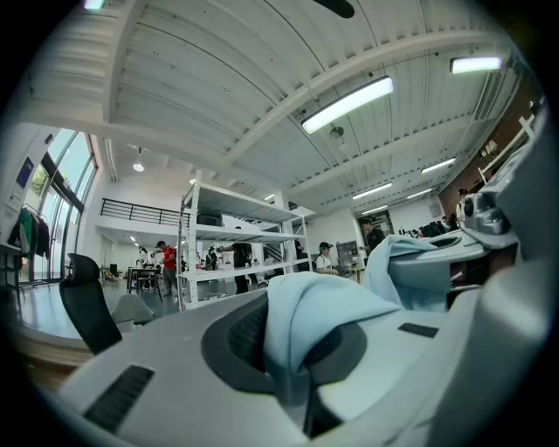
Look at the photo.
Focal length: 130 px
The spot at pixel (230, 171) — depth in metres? 2.19
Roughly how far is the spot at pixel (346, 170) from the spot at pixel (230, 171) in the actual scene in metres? 2.47
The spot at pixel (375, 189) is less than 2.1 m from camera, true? No
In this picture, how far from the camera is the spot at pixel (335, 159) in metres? 2.59
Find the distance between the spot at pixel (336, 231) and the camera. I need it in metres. 5.58
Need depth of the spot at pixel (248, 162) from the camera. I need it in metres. 2.41
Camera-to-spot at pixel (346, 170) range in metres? 2.71
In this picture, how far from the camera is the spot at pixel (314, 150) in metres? 2.29
